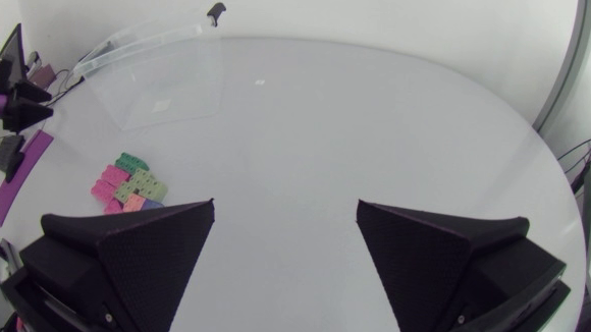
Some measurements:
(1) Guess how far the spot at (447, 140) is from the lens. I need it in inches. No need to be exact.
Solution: It's 14 inches away.
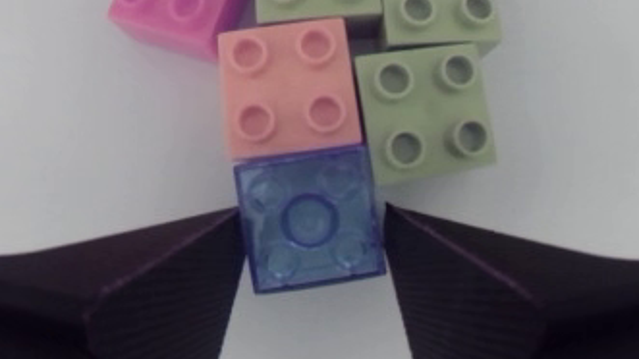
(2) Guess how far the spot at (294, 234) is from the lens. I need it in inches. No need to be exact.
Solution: It's 5 inches away.
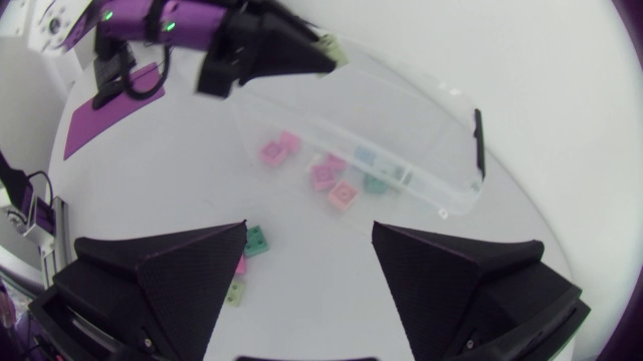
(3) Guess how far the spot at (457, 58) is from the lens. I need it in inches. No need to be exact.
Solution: It's 16 inches away.
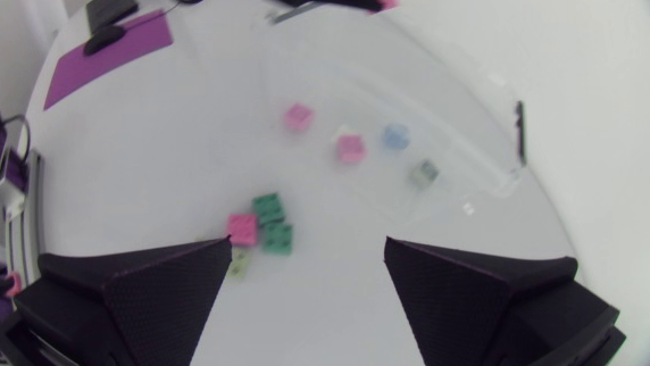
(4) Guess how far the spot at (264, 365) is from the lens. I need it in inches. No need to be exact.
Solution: It's 9 inches away.
